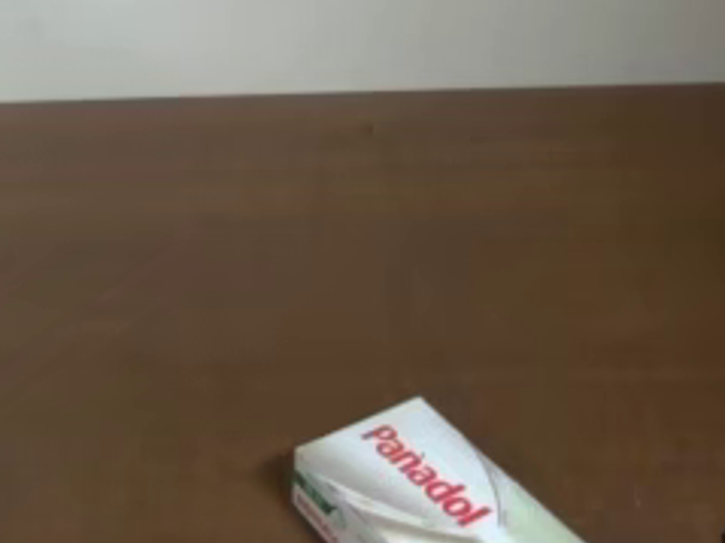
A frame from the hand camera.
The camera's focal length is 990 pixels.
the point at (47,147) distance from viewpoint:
54.4 cm
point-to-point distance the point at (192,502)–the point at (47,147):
28.8 cm
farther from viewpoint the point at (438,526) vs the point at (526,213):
the point at (526,213)
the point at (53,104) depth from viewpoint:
59.4 cm
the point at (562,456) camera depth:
36.6 cm
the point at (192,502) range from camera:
33.0 cm
